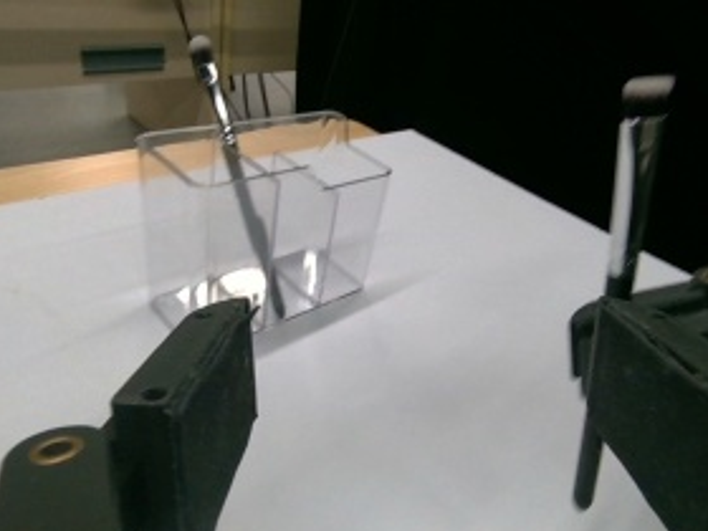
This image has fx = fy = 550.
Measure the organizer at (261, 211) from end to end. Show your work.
Real size ≈ 13.1 cm
Opposite edges: (148, 236), (380, 210)
Size in pixels = √((380 - 148)² + (236 - 210)²) = 233 px
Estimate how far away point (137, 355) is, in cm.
28.6
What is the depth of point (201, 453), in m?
0.08
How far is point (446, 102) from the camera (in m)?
1.26
